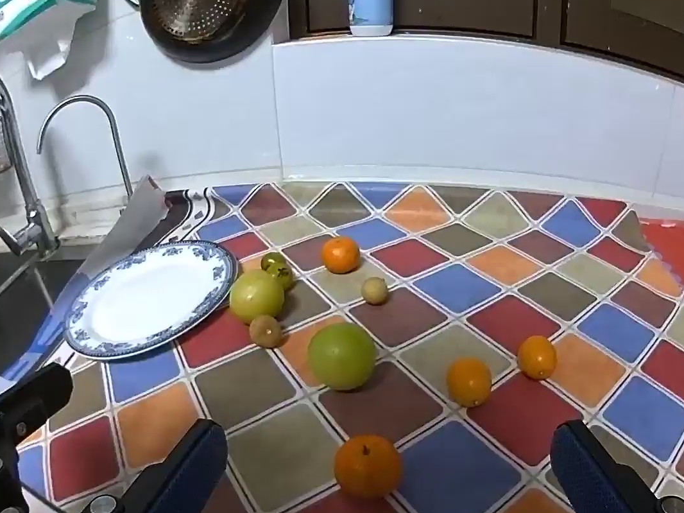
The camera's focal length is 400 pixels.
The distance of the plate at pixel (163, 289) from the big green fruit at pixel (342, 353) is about 26.3 centimetres.
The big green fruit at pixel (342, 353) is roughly 4.9 centimetres across.
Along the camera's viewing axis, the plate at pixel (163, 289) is 40.2 centimetres out.
